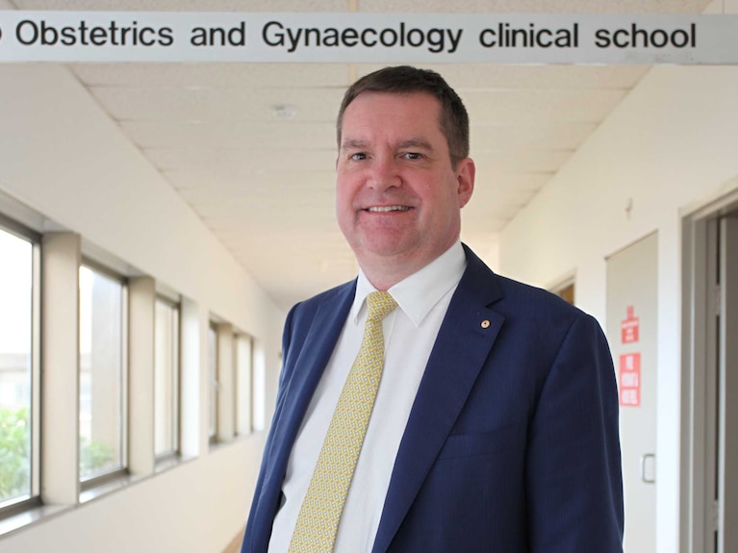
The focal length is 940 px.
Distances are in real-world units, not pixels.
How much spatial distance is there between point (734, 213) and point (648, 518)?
1.49 m

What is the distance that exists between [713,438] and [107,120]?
3.31 m

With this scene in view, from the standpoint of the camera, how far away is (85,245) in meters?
4.76

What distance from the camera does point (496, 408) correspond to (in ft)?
3.93

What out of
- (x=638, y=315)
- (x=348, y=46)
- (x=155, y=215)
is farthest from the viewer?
(x=155, y=215)

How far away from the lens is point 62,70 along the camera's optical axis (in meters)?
4.07

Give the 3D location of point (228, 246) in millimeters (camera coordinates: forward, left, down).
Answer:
(9589, 1436, -305)

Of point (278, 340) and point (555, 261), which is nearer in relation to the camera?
point (555, 261)

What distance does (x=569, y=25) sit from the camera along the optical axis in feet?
7.47

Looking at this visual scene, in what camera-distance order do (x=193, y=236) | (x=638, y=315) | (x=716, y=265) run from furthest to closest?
(x=193, y=236) > (x=638, y=315) > (x=716, y=265)

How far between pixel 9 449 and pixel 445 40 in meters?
2.80

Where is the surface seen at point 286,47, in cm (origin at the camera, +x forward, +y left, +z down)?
(227, 20, -55)

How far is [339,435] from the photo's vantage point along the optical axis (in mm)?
1314

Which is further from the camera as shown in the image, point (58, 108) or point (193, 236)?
point (193, 236)

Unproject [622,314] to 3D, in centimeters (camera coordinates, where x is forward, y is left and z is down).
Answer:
(484, -130, 20)

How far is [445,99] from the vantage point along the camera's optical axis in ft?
4.59

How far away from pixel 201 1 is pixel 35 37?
4.25 ft

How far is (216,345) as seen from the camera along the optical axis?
1064 centimetres

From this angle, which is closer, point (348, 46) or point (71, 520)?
point (348, 46)

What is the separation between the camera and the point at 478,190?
273 inches

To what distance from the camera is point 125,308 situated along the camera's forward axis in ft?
20.6

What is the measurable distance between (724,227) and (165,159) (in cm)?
351

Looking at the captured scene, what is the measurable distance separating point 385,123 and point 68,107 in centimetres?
319
